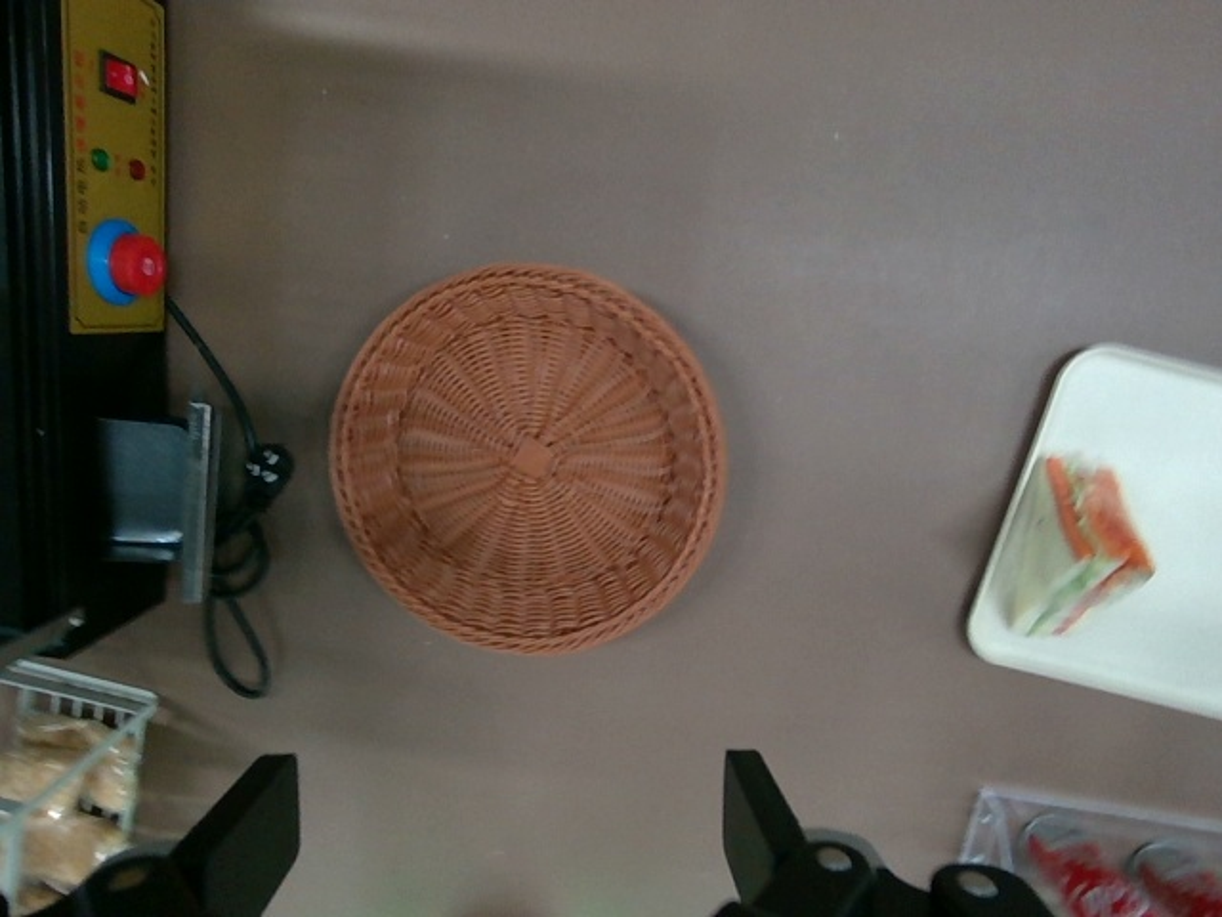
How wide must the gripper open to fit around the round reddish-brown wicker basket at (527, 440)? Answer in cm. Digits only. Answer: 28.9
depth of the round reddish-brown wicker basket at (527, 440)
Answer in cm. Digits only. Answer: 58.0
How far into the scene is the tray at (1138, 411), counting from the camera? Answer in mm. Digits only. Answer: 569
